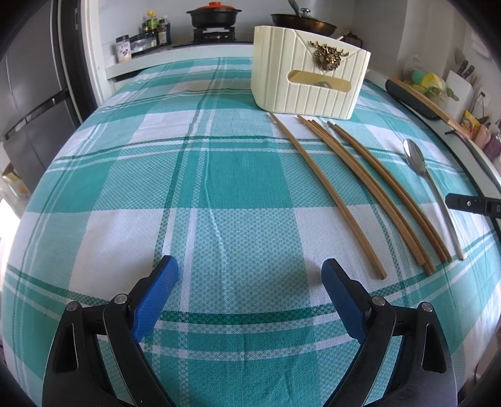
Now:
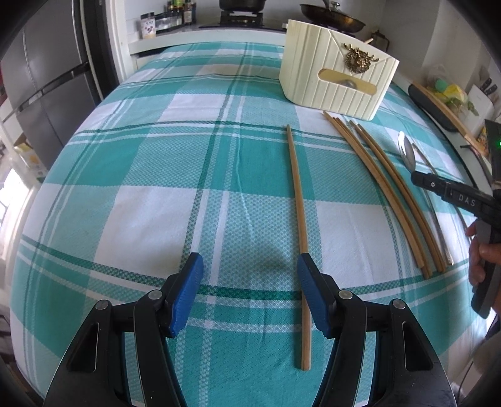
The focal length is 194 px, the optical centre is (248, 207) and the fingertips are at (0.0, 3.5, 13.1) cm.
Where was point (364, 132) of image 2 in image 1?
[342, 131]
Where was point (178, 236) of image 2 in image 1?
[146, 259]
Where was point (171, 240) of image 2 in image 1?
[139, 264]
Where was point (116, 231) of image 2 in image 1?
[88, 257]
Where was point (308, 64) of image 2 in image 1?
[276, 67]
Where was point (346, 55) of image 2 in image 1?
[314, 53]
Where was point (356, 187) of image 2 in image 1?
[338, 188]
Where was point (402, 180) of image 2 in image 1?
[391, 175]
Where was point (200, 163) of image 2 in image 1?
[167, 181]
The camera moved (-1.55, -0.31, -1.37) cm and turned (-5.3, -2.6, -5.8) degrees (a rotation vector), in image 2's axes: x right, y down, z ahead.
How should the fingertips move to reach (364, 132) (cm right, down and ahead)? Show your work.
Match in image 1: (342, 131)
Lens distortion: too large to triangulate
Depth by eye ≈ 22.7 cm
Right of the camera ≈ 16.5 cm
Down from the camera ≈ -10.7 cm
Offset = (right, down, depth) − fingertips = (16.5, -10.7, 22.7) − (0.0, 3.5, 13.1) = (16.5, -14.2, 9.6) cm
Between the fingers? no
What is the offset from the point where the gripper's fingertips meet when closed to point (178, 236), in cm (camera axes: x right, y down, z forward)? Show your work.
Match in image 1: (146, 259)
Lens distortion: too large to triangulate
Depth by eye ≈ 13.2 cm
Right of the camera ≈ -5.1 cm
Down from the camera ≈ 2.1 cm
Offset = (right, down, depth) − fingertips = (-5.1, 2.1, 13.2) − (0.0, 3.5, 13.1) = (-5.1, -1.4, 0.1) cm
Between the fingers? no
